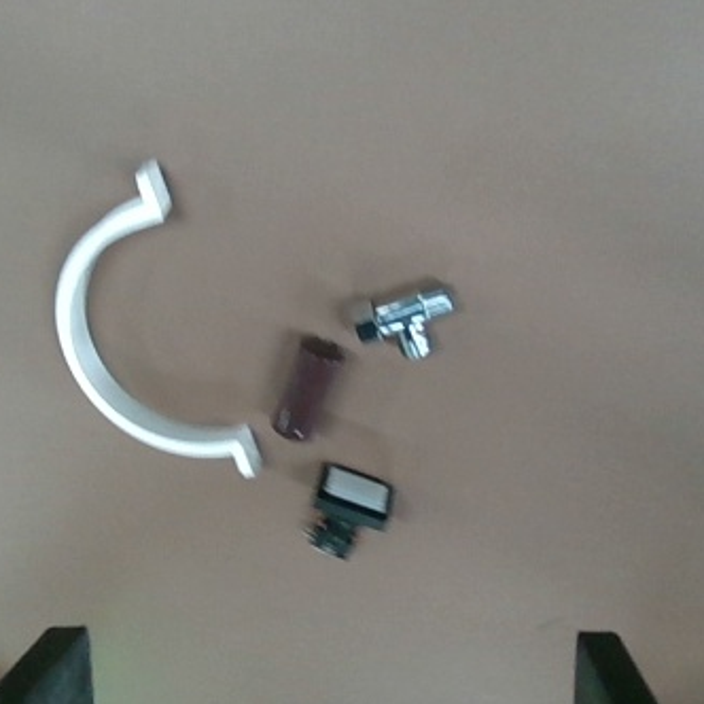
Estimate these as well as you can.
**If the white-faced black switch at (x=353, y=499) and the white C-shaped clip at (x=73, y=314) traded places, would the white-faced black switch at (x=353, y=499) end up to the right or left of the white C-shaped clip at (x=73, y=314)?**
Left

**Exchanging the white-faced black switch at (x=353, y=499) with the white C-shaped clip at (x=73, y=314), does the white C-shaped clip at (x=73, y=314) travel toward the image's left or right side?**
Right

